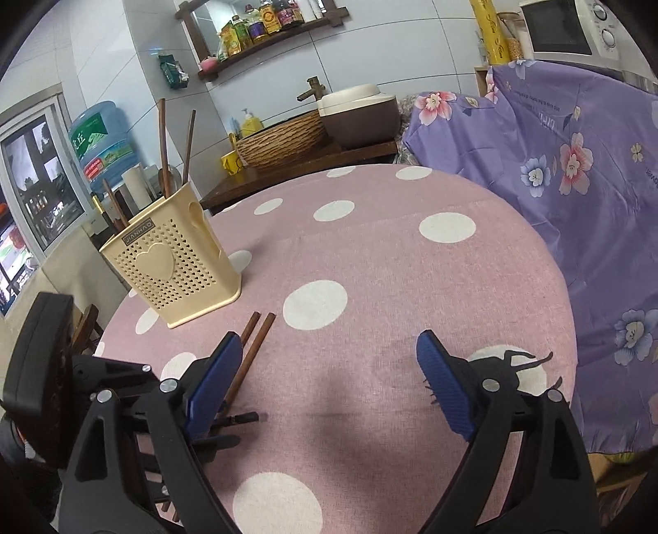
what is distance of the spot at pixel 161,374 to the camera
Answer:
24.0 centimeters
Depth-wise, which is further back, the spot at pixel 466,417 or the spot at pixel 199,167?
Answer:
The spot at pixel 199,167
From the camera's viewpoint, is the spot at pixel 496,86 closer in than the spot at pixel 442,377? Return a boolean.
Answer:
False
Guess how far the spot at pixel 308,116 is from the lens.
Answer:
73.2 centimeters
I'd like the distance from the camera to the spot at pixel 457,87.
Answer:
83.1 centimeters
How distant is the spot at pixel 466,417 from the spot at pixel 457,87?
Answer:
127.8 centimeters
